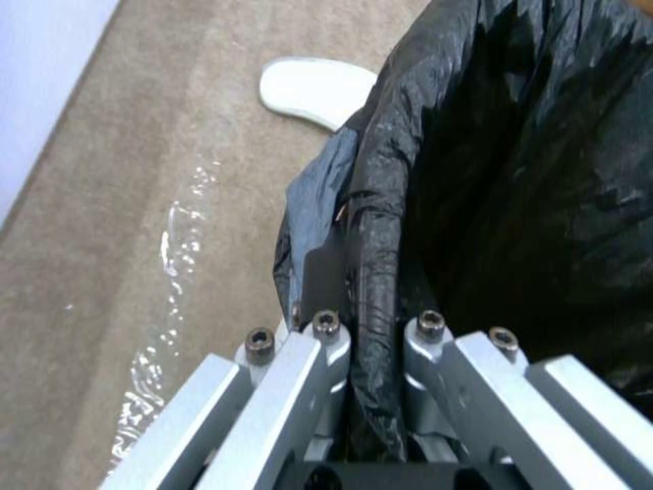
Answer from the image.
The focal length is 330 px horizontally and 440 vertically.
(1) From the camera, how far is the point at x=603, y=139?
(A) 16 cm
(B) 27 cm
Solution: (A) 16 cm
(2) Which is closer to where the photo was taken from, the point at x=620, y=52 or the point at x=86, y=235?
(A) the point at x=620, y=52
(B) the point at x=86, y=235
Solution: (A) the point at x=620, y=52
(3) quick q: the point at x=491, y=127 farther from cam than the point at x=315, y=55?
(A) Yes
(B) No
Solution: (B) No
(4) Need depth of the point at x=226, y=303 from the camera.
(A) 45 cm
(B) 78 cm
Solution: (A) 45 cm
(5) The point at x=226, y=303 is how far from the point at x=25, y=186?
(A) 112 cm
(B) 28 cm
(C) 56 cm
Solution: (B) 28 cm
(6) What's the distance to the point at x=25, y=186 from the camera position?
(A) 15 cm
(B) 72 cm
(C) 25 cm
(D) 42 cm
Solution: (D) 42 cm
